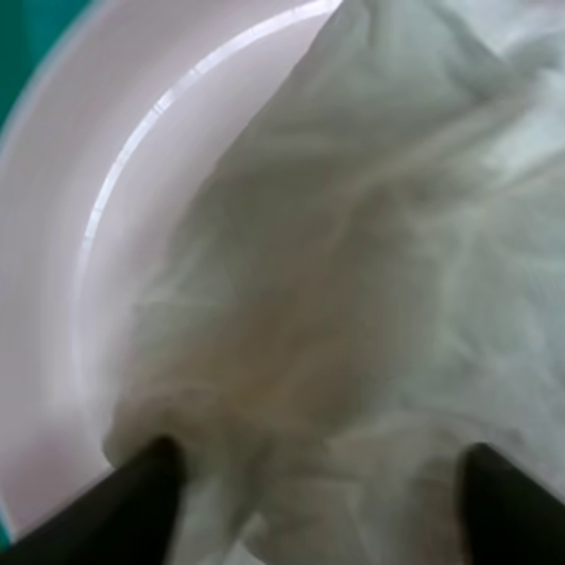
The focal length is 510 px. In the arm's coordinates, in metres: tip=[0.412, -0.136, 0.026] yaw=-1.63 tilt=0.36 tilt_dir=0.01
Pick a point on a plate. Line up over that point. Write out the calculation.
Plate: at (160, 72)
Spot straight below the gripper: (323, 417)
Offset right in the image ≈ -0.035 m
Offset up in the image ≈ 0.076 m
Image right, in the arm's axes = (cos(yaw), sin(yaw)) = (cos(-1.63), sin(-1.63)) = (-0.059, -0.998)
Image up, in the arm's axes = (-sin(yaw), cos(yaw)) = (0.998, -0.059)
Move = offset right × image right + offset up × image up = -0.035 × (-0.059, -0.998) + 0.076 × (0.998, -0.059) = (0.078, 0.030) m
Goal = tip + move = (0.412, -0.136) + (0.078, 0.030) = (0.490, -0.106) m
Length of the move = √(0.078² + 0.030²) = 0.084 m
Already lined up (within 0.02 m)? 0.084 ≥ 0.02, so no
